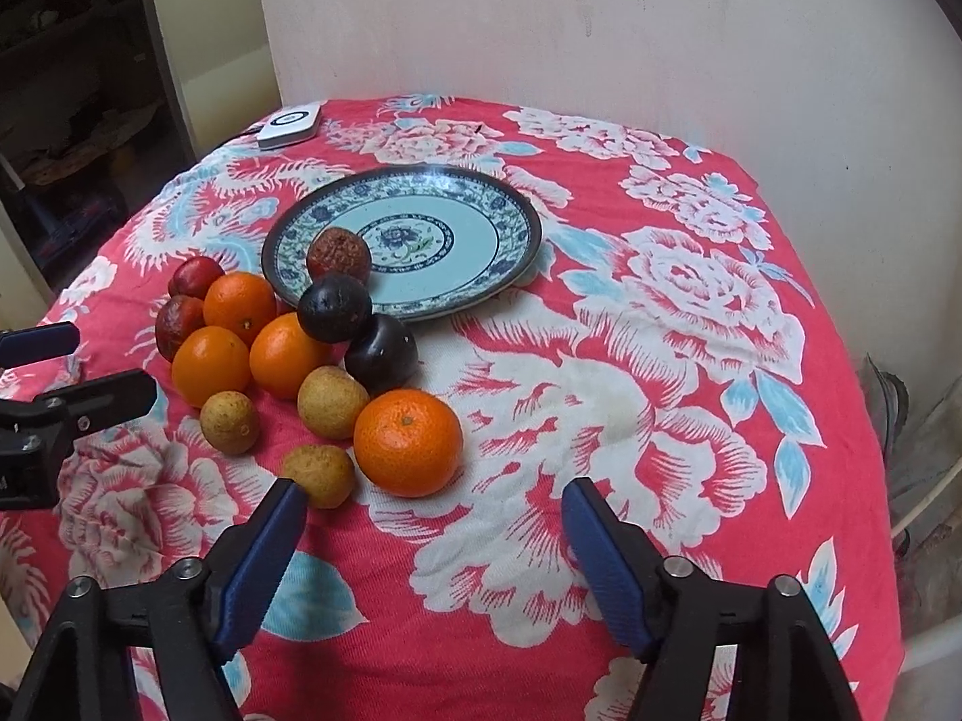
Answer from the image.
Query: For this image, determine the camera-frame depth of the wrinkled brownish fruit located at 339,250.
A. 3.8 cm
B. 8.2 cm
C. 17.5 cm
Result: C. 17.5 cm
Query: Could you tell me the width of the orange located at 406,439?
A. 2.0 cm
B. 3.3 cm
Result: B. 3.3 cm
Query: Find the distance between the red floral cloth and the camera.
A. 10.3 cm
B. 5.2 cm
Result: A. 10.3 cm
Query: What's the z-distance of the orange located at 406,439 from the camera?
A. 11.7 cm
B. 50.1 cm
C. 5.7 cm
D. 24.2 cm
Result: A. 11.7 cm
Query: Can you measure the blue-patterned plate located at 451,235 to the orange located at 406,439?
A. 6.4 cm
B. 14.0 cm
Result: B. 14.0 cm
